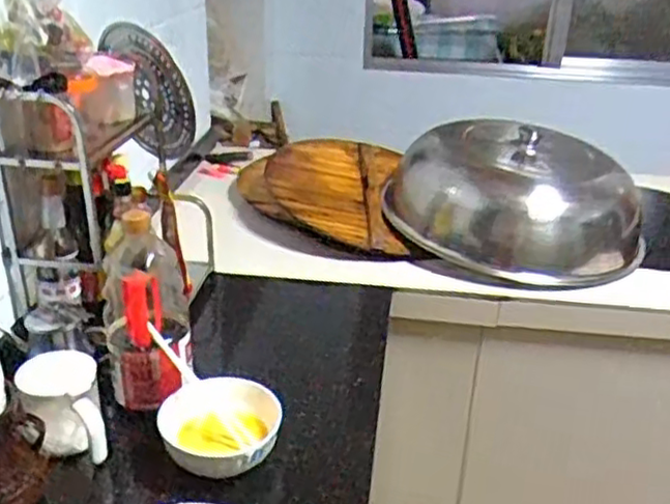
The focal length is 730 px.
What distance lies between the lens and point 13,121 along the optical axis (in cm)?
102.1

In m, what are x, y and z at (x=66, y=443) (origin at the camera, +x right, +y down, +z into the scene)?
(-0.343, 0.244, 0.927)

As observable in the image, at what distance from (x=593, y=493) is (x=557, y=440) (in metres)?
0.179

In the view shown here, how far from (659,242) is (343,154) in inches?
28.40

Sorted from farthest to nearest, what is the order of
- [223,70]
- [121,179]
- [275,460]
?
[223,70], [121,179], [275,460]

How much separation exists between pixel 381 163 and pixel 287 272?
392mm

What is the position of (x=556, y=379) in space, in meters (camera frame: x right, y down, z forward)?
(0.452, 0.259, 1.474)

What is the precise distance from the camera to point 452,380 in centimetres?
150.3

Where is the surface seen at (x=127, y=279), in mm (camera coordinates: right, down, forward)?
(-270, 36, 945)

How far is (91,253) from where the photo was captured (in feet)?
3.683

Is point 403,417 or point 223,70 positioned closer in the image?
point 403,417

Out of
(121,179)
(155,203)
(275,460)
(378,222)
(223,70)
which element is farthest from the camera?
(223,70)

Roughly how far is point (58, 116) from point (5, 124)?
71 millimetres

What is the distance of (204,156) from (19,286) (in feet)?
2.910

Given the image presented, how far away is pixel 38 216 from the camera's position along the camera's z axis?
107.4 centimetres

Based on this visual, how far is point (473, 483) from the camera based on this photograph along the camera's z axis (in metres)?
1.654

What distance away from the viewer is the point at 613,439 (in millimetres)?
1548

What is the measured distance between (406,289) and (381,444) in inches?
16.78

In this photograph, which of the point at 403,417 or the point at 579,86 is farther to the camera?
the point at 579,86

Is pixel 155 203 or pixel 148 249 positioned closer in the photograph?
pixel 148 249

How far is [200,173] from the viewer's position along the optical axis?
6.184 feet

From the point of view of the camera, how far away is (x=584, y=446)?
157.3 centimetres

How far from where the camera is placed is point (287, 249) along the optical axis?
1508 mm
